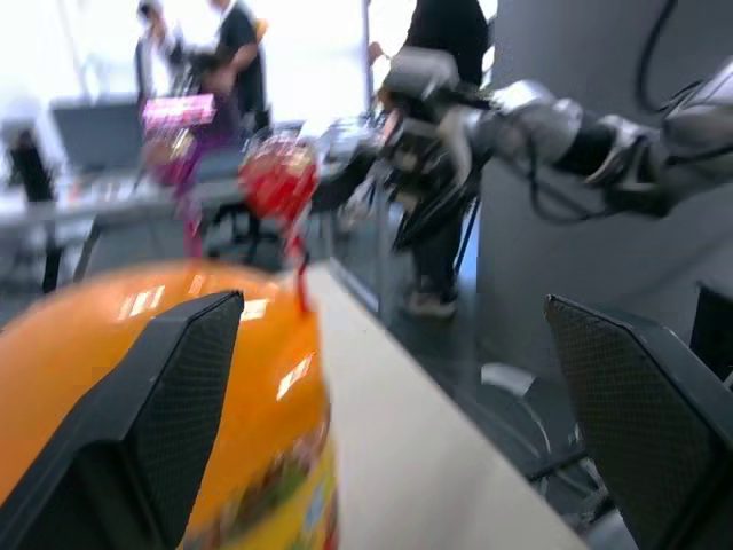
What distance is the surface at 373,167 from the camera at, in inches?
14.0
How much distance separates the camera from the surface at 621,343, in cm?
7.6
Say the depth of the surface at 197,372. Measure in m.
0.076
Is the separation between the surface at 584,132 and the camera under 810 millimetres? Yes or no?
Yes.
